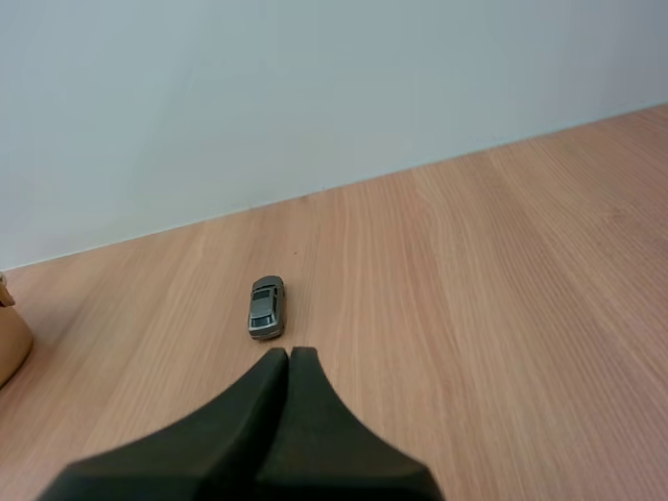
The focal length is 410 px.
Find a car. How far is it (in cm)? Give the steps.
Position in the image: (267, 294)
Opposite edges: (249, 307), (284, 307)
Apparent span = 284 - 249 = 35 px
Real span ≈ 2.7 cm
Distance from the camera = focal length · real span / apparent span = 410 · 2.7 / 35 = 31.6 cm
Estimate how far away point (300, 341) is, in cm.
30.5
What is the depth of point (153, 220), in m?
0.527
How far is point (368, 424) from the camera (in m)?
0.236
